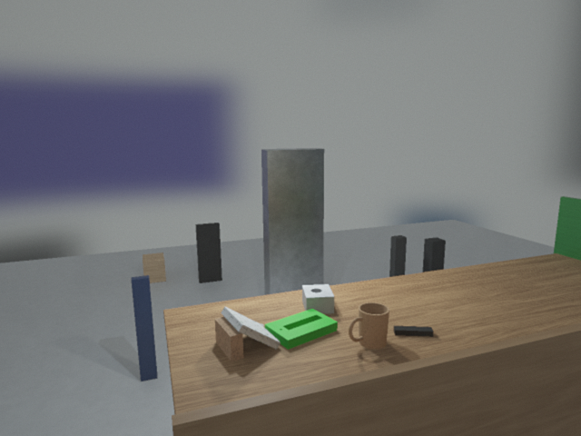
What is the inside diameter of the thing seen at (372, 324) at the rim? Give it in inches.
3
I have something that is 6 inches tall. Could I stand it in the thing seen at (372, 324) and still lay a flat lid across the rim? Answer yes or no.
no
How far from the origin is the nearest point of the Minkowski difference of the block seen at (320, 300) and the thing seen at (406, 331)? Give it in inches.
8
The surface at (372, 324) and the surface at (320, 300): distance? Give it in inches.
10
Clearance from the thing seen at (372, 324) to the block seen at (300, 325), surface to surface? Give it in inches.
3
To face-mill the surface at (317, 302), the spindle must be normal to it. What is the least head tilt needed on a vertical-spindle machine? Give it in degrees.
90
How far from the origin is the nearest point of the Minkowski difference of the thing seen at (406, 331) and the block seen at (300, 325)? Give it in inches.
6
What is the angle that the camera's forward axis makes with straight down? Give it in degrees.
78
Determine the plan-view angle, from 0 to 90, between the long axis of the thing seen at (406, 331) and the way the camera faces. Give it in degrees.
84
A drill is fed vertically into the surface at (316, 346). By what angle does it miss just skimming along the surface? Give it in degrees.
90
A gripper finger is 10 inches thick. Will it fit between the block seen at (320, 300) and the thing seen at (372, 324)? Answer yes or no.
no
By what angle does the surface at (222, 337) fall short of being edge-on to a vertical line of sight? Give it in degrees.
1
